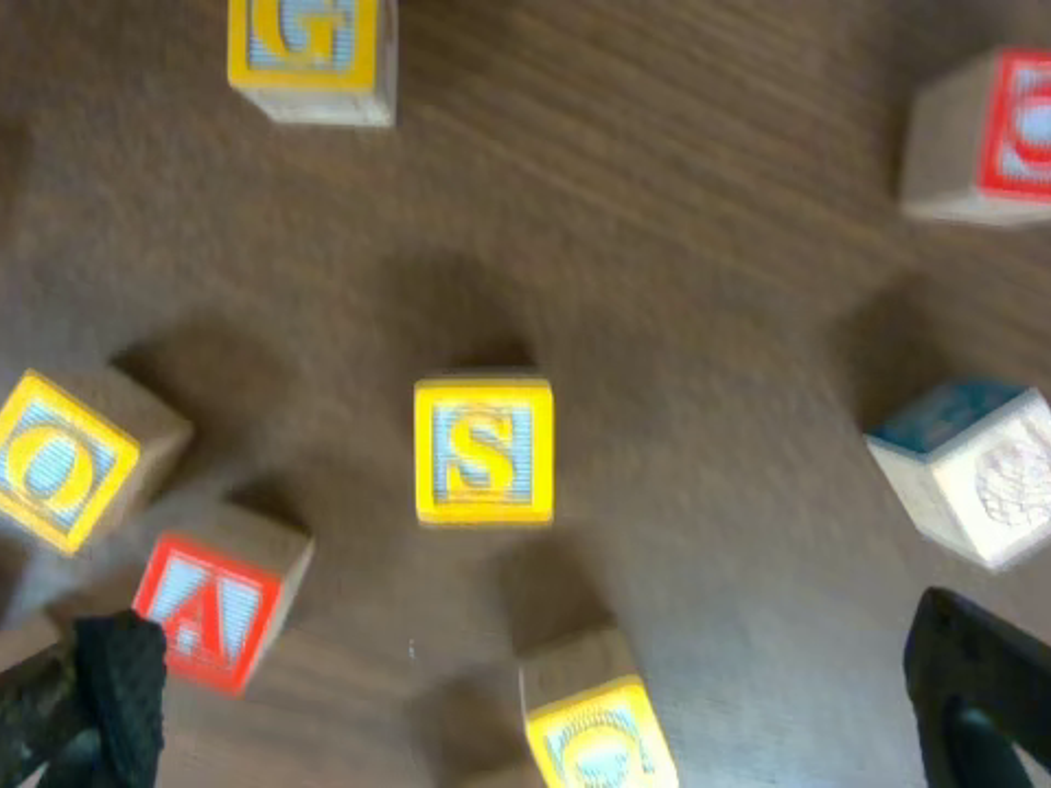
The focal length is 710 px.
<question>How wide does the hand have to open to take the yellow-faced cube at (484,416)? Reply in plain English.</question>
<answer>30 millimeters wide.</answer>
<question>In this picture, how far from the camera is the yellow-faced cube at (484,416)? Reply in plain English.</question>
<answer>157 millimeters, roughly.</answer>
<question>depth from camera for the yellow cube at (309,44)
Reply in plain English.</question>
<answer>Approximately 147 millimeters.</answer>
